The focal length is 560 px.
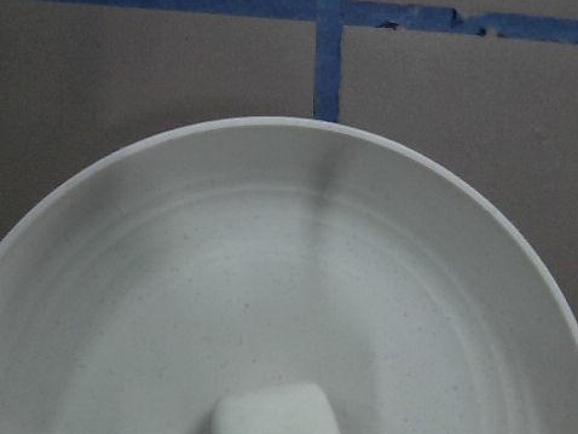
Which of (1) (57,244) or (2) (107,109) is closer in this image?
(1) (57,244)

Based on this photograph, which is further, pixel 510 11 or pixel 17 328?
pixel 510 11

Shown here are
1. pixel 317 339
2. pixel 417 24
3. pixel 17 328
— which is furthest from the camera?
pixel 417 24

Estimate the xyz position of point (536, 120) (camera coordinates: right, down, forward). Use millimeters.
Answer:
(91, -36, 214)

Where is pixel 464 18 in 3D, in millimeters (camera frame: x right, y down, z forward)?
(66, -74, 216)

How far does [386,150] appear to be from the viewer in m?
0.18

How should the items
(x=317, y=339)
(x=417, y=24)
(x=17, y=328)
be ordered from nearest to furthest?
(x=17, y=328)
(x=317, y=339)
(x=417, y=24)

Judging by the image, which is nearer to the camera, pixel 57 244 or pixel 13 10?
pixel 57 244

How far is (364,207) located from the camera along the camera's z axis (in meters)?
0.19

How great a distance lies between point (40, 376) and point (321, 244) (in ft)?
0.33

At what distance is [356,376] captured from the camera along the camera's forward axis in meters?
0.19

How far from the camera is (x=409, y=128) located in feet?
0.68

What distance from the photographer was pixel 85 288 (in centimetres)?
17.9

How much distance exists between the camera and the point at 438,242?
193mm

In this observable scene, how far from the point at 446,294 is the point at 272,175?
72 mm

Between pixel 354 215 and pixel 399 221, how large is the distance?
1.5cm

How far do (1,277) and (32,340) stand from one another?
0.079 feet

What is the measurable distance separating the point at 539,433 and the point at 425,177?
0.294 feet

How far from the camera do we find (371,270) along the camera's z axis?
0.641 feet

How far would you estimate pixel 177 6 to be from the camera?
0.667ft

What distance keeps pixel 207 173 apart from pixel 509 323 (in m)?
0.11

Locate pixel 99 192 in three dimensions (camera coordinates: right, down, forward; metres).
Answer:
(-0.059, -0.008, 0.172)

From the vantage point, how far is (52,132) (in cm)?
19.3
